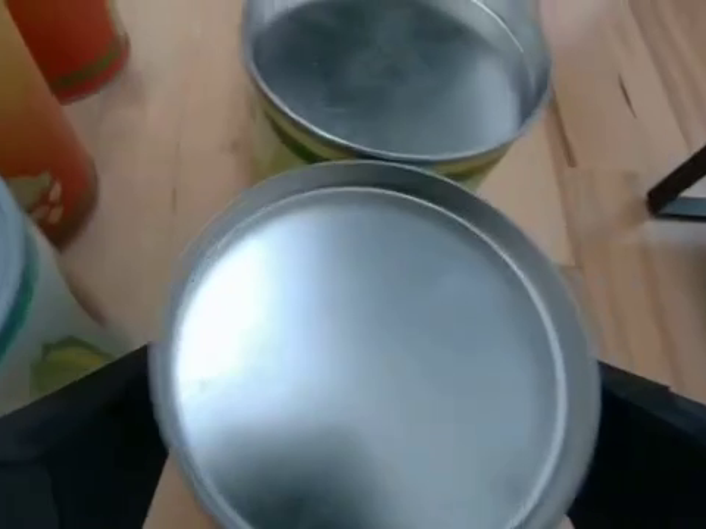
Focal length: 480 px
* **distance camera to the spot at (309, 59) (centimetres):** 11.4
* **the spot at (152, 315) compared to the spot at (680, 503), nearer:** spot at (680, 503)
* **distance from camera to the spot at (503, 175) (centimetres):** 21.8
